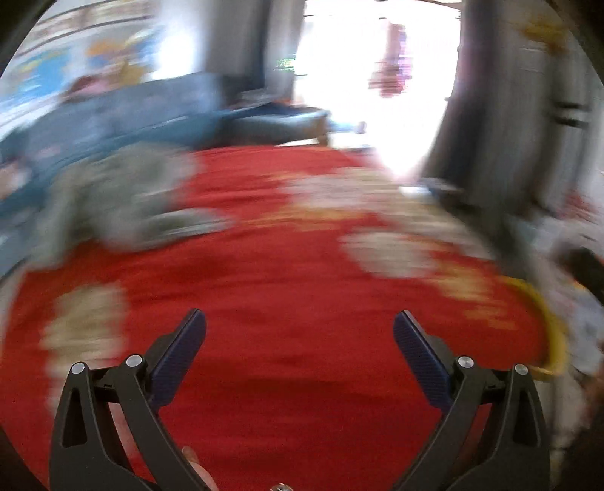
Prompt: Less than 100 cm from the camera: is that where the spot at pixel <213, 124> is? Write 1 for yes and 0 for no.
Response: 0

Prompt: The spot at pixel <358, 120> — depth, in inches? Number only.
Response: 89.5

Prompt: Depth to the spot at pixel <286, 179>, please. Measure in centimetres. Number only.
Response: 44.1

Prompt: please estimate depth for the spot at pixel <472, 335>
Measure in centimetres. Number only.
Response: 19.9

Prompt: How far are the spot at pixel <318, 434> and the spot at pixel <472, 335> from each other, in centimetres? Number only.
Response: 20.2

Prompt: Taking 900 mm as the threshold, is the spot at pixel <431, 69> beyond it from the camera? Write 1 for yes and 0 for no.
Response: 1

